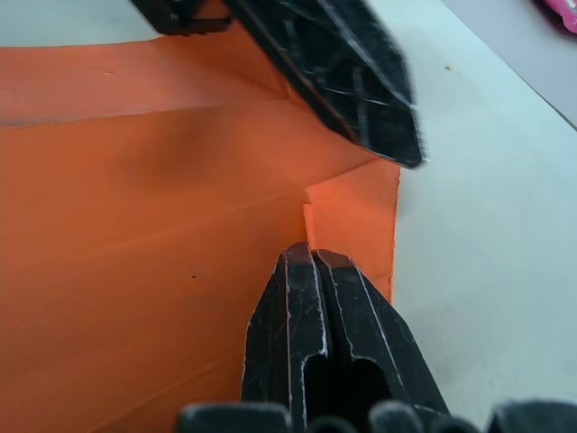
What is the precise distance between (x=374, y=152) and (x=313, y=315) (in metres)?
0.05

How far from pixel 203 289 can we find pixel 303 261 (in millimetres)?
34

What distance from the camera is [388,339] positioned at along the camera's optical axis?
0.203ft

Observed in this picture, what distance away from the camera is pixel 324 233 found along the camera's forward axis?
11.4 centimetres

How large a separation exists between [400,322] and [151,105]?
11.0 centimetres

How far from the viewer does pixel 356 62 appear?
3.47 inches

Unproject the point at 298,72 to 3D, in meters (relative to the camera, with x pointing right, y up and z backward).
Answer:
(0.003, 0.038, -0.094)

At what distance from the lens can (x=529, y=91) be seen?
23.8cm

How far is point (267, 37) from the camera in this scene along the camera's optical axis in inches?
3.58

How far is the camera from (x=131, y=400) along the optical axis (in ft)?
0.27

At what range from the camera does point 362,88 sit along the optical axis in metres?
0.09

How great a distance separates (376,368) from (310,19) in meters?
0.08

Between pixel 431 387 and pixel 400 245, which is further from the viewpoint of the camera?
pixel 400 245

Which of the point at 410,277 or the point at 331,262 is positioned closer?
the point at 331,262

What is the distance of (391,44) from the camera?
0.09 meters

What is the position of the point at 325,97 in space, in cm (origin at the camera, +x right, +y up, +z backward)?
(1.0, 3.2, -9.7)

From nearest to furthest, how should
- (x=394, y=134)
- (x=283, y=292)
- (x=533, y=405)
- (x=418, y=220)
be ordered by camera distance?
(x=533, y=405), (x=283, y=292), (x=394, y=134), (x=418, y=220)

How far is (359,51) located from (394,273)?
0.07 meters

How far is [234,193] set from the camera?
115mm

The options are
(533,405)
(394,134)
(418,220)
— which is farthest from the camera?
(418,220)

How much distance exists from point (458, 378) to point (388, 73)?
0.10 metres

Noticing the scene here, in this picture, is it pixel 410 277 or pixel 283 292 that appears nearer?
pixel 283 292

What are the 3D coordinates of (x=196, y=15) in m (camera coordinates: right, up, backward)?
(-0.029, 0.061, -0.108)
